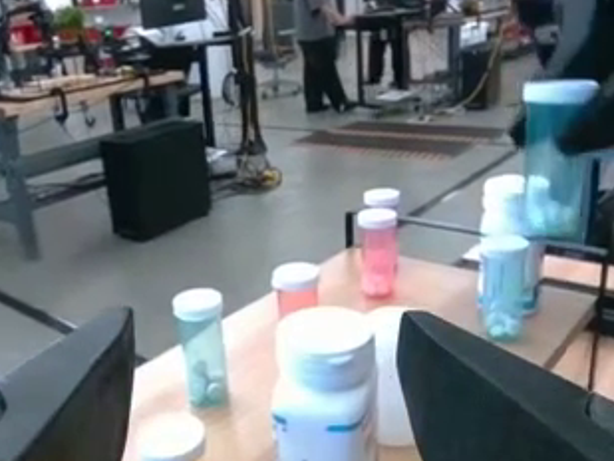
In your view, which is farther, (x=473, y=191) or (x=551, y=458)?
(x=473, y=191)

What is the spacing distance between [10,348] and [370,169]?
2.700m

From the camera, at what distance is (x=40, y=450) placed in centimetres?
6.0

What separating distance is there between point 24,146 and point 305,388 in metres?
3.717

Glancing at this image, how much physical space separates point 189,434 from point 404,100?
5727 millimetres

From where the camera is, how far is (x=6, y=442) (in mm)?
59

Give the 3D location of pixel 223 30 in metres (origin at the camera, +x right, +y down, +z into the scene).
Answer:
(-0.588, -1.383, 4.415)

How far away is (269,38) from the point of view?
550.1 centimetres

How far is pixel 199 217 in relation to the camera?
365.0 centimetres

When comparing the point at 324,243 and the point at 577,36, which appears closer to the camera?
the point at 577,36

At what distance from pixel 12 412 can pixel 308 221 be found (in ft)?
11.395

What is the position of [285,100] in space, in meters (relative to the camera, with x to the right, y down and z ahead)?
(-0.217, -1.172, 5.826)

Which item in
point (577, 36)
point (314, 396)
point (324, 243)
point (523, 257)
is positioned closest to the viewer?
point (314, 396)

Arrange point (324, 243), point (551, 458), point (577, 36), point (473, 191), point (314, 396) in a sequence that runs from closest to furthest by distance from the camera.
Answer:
1. point (551, 458)
2. point (314, 396)
3. point (577, 36)
4. point (324, 243)
5. point (473, 191)

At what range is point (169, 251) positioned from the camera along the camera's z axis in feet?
10.535

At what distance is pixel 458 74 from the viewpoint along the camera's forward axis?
563.3cm

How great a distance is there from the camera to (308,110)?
5.827m

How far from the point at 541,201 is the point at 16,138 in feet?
10.598

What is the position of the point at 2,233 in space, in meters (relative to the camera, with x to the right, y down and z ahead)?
(-1.775, 0.017, 3.553)

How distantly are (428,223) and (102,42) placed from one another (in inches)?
85.71

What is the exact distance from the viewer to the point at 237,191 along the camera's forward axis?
13.460 ft

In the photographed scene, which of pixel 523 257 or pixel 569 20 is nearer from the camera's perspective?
pixel 569 20

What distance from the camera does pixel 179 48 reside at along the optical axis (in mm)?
3882
